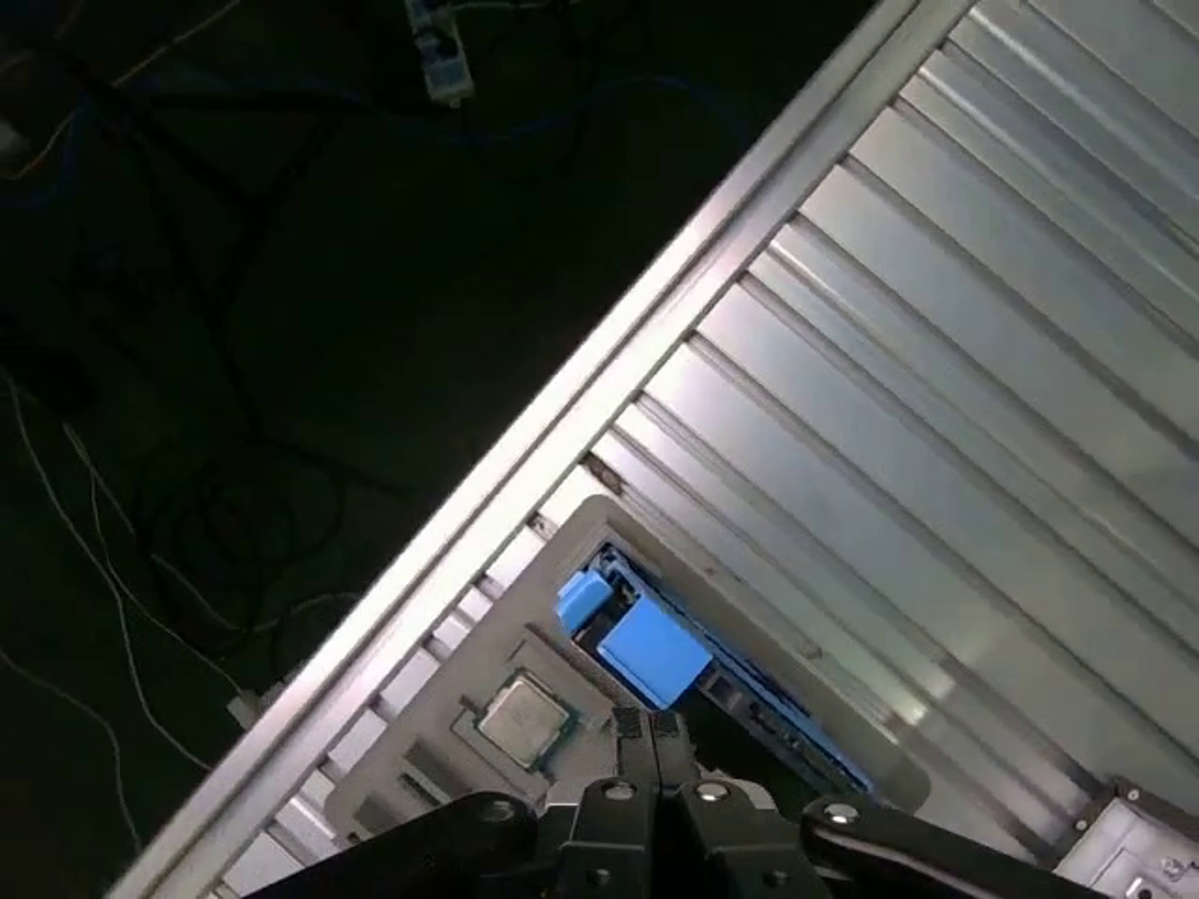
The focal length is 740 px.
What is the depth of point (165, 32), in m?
1.213
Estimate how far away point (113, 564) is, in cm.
121.6
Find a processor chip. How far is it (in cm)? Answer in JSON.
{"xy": [521, 720], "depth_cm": 34.2}
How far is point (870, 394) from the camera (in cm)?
36.8
